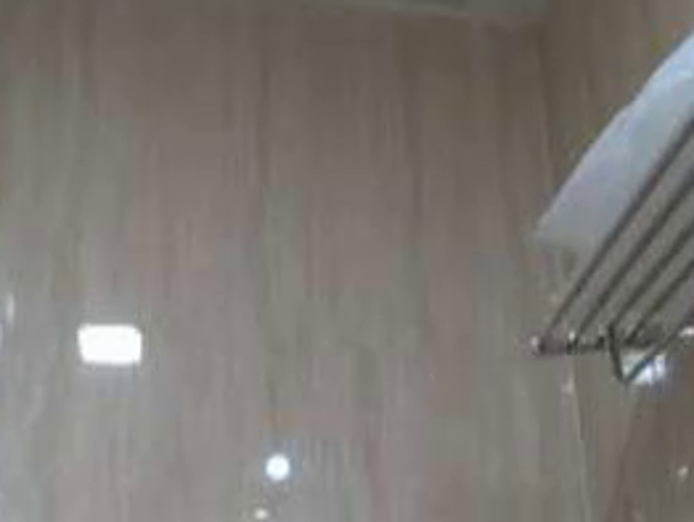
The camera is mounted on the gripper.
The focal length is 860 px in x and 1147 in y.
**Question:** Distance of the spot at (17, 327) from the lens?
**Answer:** 138.4cm

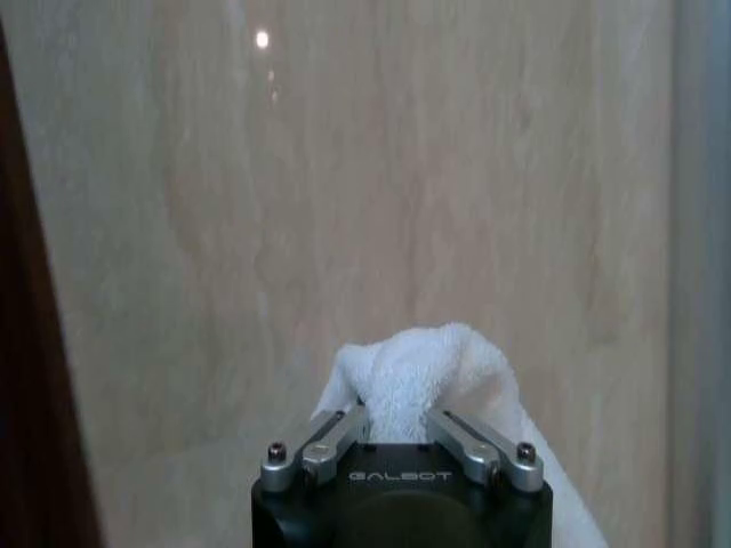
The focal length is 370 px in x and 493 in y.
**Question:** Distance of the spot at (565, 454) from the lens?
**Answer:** 32.9cm

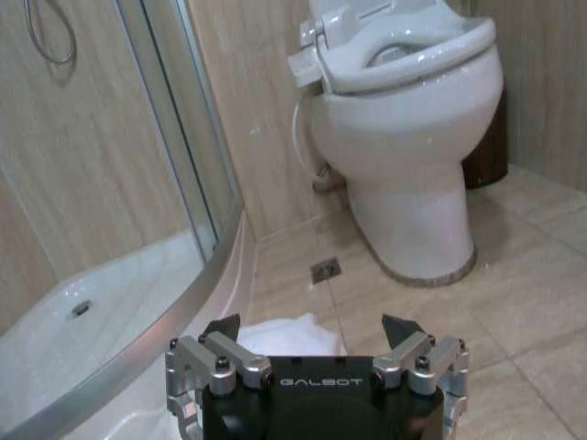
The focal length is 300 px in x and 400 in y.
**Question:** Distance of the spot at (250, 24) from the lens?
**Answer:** 113.8cm

